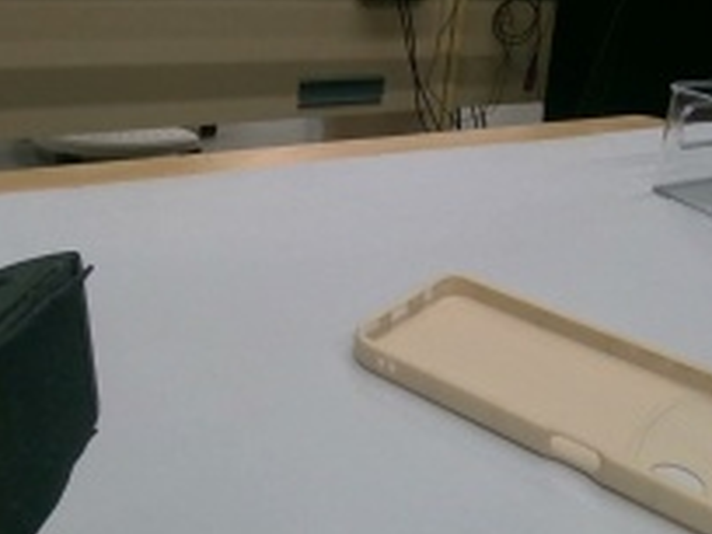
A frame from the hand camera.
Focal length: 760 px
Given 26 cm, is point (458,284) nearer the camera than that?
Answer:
no
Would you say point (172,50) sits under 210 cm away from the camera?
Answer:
yes
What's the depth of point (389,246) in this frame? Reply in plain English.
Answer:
The distance between the lens and point (389,246) is 40.4 cm.
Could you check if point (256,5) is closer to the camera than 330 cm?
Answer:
yes
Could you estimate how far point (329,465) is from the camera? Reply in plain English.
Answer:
Point (329,465) sits 24.8 cm from the camera.
